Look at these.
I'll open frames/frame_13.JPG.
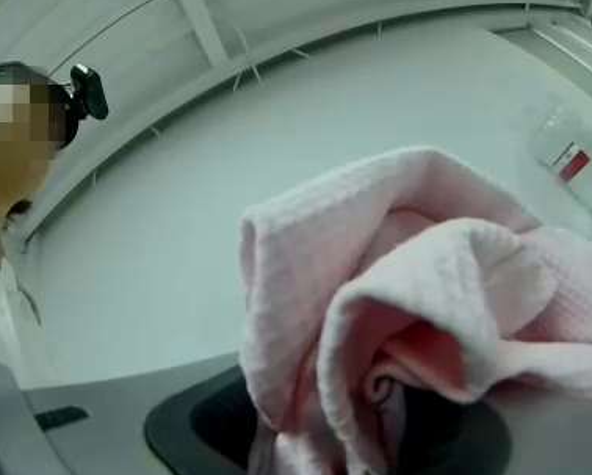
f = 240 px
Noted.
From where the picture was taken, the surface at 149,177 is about 135 cm away.
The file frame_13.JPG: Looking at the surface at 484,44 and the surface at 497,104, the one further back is the surface at 484,44.
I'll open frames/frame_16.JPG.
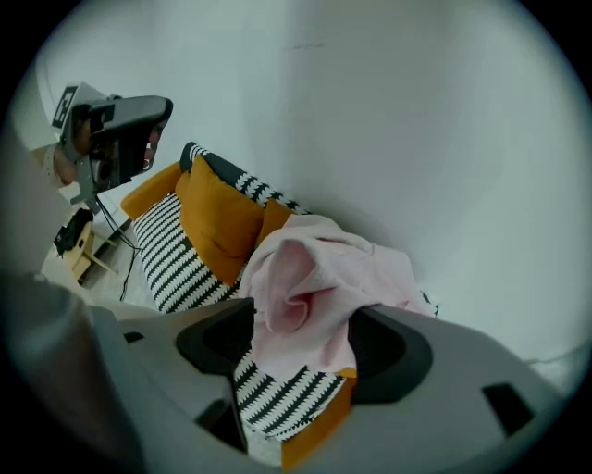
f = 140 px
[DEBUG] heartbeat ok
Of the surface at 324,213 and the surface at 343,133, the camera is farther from the surface at 324,213.
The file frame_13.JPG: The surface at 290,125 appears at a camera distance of 118 cm.
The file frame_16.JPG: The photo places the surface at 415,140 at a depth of 15 cm.
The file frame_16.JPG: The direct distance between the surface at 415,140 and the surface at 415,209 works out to 12 cm.
